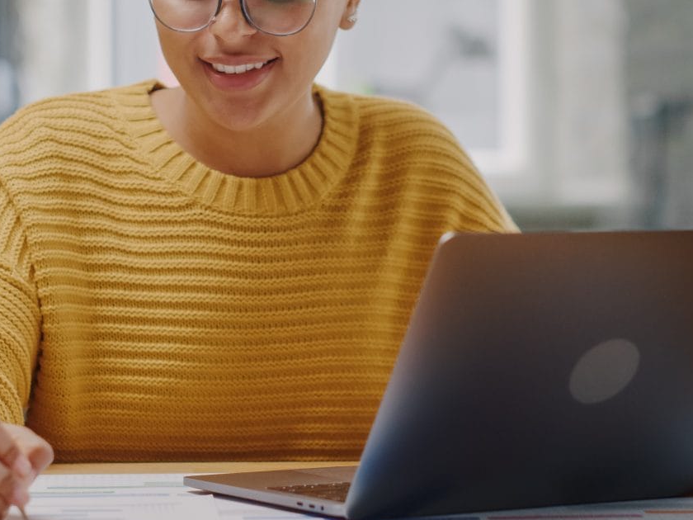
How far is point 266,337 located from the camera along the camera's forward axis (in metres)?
1.36

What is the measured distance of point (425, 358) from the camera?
901 millimetres

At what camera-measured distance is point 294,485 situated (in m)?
1.06

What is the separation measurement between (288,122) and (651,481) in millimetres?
525

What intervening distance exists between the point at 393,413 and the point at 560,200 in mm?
2976

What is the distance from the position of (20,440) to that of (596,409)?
0.38 meters

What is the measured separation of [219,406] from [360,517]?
38 cm

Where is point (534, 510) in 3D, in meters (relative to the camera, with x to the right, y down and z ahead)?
(0.13, 0.17, 1.05)

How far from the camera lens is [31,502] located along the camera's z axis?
1036 millimetres

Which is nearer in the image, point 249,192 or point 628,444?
point 628,444

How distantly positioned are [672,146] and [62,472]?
9.25ft

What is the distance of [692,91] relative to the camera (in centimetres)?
376

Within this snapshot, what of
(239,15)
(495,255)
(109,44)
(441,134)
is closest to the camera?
(495,255)

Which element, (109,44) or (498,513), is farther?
(109,44)

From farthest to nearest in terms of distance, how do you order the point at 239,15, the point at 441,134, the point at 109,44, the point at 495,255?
the point at 109,44 > the point at 441,134 > the point at 239,15 > the point at 495,255

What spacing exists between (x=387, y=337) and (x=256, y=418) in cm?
15

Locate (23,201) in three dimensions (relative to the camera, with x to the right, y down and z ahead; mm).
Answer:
(-295, -53, 1346)

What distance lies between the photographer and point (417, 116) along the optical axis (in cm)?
153

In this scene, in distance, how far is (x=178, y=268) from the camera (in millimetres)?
1360

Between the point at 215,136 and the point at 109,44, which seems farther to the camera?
the point at 109,44

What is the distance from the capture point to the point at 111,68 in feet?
10.8

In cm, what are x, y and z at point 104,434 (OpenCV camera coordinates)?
(-22, 16, 133)

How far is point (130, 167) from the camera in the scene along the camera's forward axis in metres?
1.39
